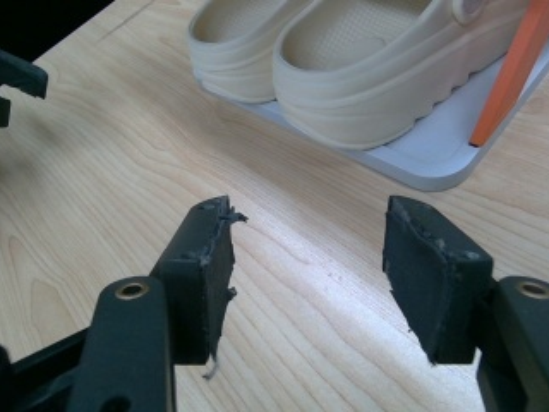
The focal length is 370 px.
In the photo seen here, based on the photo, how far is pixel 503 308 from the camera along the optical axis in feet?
0.213

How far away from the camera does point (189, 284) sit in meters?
0.072

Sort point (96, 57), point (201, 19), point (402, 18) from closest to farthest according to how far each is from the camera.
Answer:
point (402, 18) → point (201, 19) → point (96, 57)

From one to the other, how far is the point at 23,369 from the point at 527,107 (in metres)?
0.255

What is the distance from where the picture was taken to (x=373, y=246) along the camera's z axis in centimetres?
19.5

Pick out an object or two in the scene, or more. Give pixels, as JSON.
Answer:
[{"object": "clogs", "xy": [361, 59]}]

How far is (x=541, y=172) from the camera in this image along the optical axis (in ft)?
0.619

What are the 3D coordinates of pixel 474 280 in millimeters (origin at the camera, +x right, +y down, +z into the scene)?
(38, 14, 70)

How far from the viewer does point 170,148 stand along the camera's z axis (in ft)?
0.953

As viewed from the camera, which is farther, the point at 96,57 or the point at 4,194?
the point at 96,57

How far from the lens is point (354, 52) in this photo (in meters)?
0.222

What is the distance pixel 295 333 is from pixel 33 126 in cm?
35.2

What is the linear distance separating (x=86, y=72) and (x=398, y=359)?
1.360 feet

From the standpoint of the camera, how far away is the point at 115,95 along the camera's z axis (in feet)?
1.182

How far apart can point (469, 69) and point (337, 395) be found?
18.9 centimetres

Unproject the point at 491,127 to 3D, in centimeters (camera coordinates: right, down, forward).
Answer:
(11.1, -4.0, 18.8)

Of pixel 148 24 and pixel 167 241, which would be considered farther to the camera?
pixel 148 24

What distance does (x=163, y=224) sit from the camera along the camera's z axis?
25.0 centimetres
